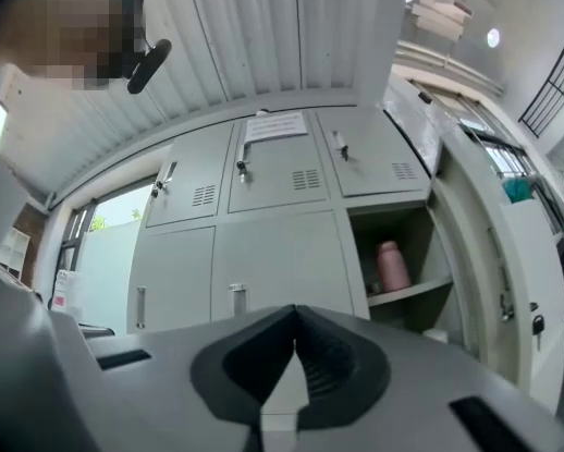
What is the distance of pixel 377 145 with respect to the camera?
0.44m

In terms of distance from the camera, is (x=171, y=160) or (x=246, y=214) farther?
(x=171, y=160)

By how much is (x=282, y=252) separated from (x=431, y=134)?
29.66 inches

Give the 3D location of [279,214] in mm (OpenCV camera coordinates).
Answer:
(-7, -28, 390)

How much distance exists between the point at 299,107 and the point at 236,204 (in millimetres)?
1449

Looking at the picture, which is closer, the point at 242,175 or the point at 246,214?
the point at 246,214

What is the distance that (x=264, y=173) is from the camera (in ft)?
1.48

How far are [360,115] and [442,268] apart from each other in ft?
1.98

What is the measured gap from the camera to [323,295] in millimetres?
300

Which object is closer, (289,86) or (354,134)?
(354,134)

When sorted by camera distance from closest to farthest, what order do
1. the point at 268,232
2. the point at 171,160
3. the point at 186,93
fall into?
1. the point at 268,232
2. the point at 171,160
3. the point at 186,93

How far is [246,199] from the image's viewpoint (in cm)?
42.2

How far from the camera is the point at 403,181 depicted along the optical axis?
0.38 metres

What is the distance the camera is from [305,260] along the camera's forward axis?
335mm

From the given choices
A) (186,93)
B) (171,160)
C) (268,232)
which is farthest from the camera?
(186,93)

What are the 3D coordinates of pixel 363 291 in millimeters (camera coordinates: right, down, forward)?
(160, 132, 291)

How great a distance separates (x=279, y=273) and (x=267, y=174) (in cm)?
27.0

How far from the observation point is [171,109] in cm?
133.7

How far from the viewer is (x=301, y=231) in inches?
14.31

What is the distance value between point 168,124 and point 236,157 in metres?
1.63

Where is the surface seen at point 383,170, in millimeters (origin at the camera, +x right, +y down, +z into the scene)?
(287, -159, 400)

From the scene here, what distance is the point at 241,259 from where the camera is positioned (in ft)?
1.17

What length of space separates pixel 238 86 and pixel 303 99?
2.055 ft
